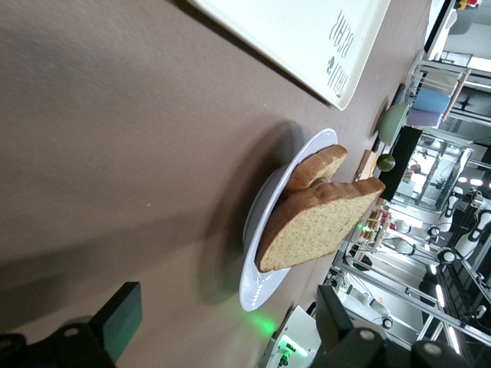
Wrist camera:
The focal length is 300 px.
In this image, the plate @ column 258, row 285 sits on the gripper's right.
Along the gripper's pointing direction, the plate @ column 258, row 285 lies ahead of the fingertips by 15.8 cm.
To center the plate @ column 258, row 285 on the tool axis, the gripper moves 2.1 cm to the right and 6.0 cm down.
